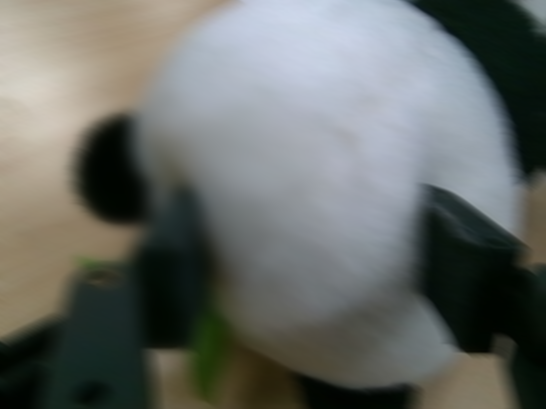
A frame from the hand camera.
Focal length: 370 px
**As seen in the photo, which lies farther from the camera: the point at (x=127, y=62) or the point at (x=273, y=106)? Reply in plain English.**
In this photo, of the point at (x=127, y=62) and the point at (x=273, y=106), the more distant one is the point at (x=127, y=62).

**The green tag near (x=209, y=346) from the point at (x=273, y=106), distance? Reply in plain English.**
The green tag near (x=209, y=346) and the point at (x=273, y=106) are 69 millimetres apart.

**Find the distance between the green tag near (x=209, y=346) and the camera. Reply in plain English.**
The green tag near (x=209, y=346) lies at roughly 104 millimetres from the camera.

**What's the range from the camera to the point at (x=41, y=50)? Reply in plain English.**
The estimated depth of the point at (x=41, y=50) from the camera is 237 millimetres.

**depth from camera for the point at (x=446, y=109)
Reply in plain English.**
From the lens, the point at (x=446, y=109) is about 104 millimetres away.

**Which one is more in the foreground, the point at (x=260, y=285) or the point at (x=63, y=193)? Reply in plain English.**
In this photo, of the point at (x=260, y=285) and the point at (x=63, y=193), the one closer to the camera is the point at (x=260, y=285).

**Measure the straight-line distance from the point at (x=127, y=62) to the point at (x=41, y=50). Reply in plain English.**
A straight line from the point at (x=127, y=62) to the point at (x=41, y=50) would be 53 millimetres long.

